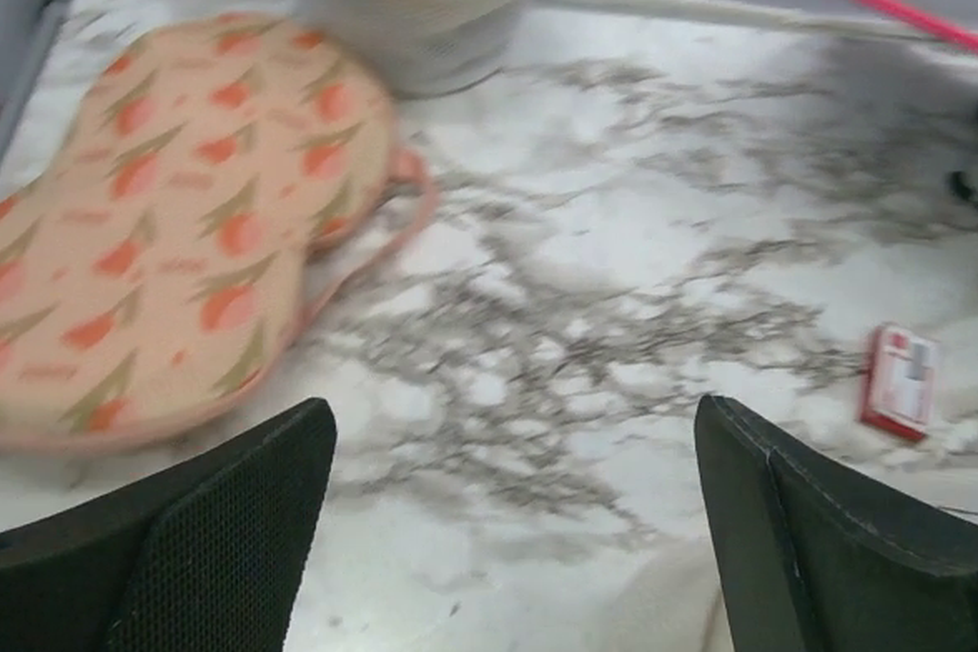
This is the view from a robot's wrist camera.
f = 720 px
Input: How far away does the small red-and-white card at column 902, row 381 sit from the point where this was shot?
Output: approx. 42.9 centimeters
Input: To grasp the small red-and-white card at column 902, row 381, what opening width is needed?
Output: approx. 4.4 centimeters
